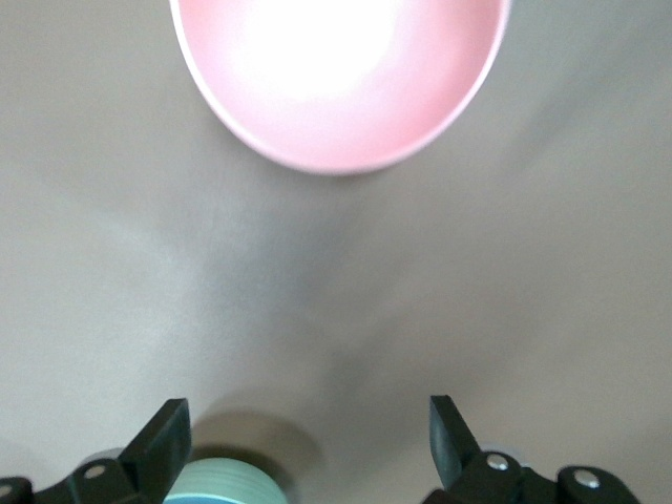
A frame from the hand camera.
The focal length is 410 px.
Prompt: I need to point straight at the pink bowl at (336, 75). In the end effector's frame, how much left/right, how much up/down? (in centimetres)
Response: Right by 1.0 cm, then up by 14.8 cm

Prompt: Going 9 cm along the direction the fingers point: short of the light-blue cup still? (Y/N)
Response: Y

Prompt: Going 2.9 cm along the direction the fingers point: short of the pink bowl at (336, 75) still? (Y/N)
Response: Y

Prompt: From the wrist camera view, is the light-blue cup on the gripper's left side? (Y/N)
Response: Y

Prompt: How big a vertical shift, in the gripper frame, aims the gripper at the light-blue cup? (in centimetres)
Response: Down by 13.6 cm

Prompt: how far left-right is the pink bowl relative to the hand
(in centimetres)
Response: Right by 1.0 cm

